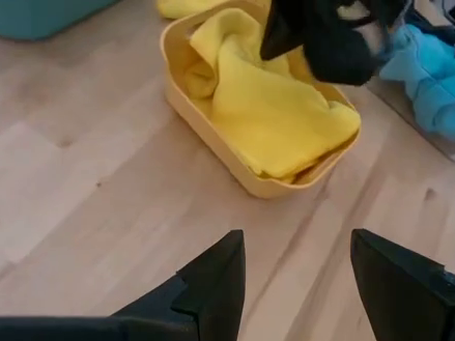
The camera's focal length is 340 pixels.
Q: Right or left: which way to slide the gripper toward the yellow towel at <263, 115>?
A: Left.
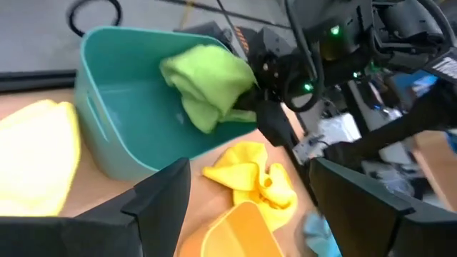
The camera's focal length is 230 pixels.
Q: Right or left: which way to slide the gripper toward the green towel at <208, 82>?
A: Left.
